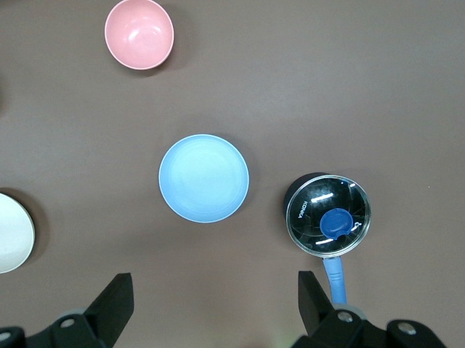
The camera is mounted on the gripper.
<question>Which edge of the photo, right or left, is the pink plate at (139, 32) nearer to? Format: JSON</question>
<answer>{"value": "left"}</answer>
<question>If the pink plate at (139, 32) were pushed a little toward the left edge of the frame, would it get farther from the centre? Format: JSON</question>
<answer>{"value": "yes"}</answer>
